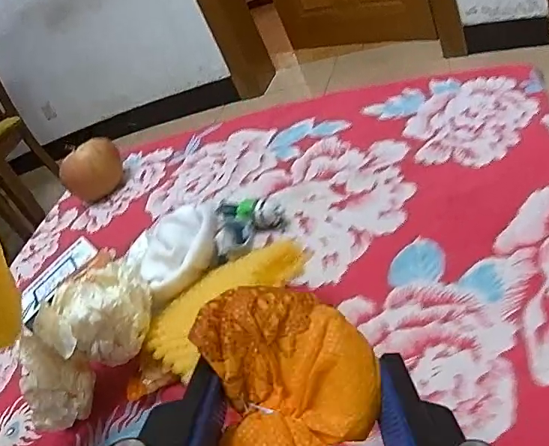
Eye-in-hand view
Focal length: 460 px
**Question:** Please compare point <129, 411> and point <1, 166> and say which is nearer to the camera.
**Answer:** Point <129, 411>.

**Question:** For point <547, 12> and point <61, 291>, whose distance to the camera is larger?
**Answer:** Point <547, 12>.

**Question:** Camera-to-point <401, 35> range in m?
**Answer:** 1.87 m.

**Question:** what depth is point <118, 414> at
Use m.
**Answer:** 0.25 m.

